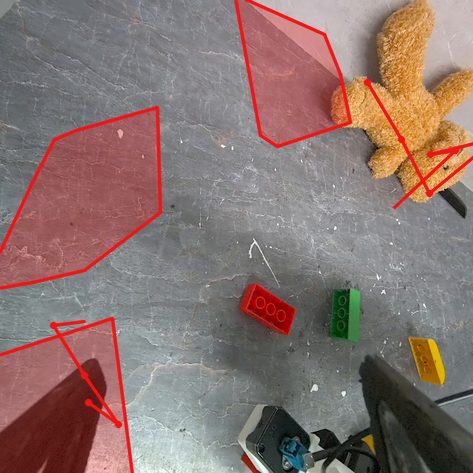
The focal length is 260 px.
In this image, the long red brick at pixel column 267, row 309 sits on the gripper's right.
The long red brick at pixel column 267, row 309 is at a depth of 0.312 meters.
